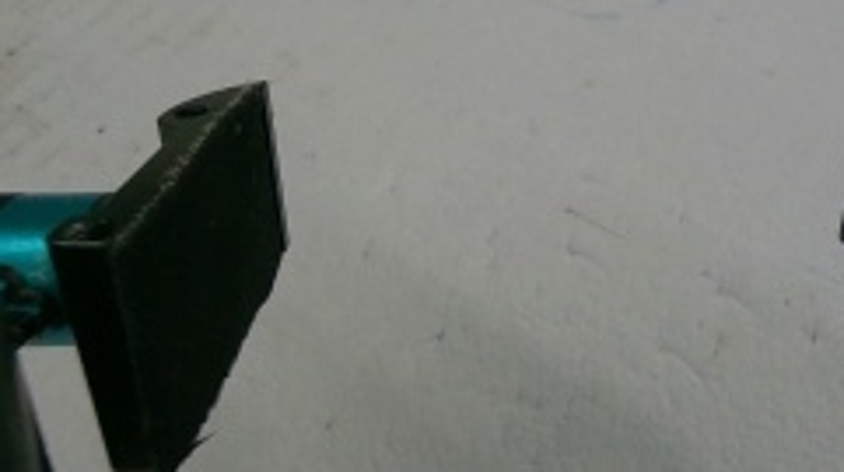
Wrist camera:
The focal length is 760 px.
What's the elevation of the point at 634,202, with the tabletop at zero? 0.000 m
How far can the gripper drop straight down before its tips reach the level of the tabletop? 0.053 m
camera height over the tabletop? 0.144 m
